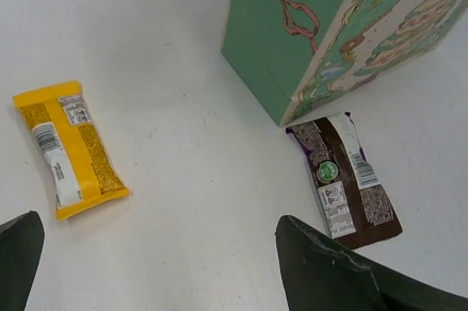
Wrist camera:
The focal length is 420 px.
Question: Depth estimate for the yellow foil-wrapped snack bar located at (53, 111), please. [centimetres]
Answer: 39.1 centimeters

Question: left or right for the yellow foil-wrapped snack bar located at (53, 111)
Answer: Left

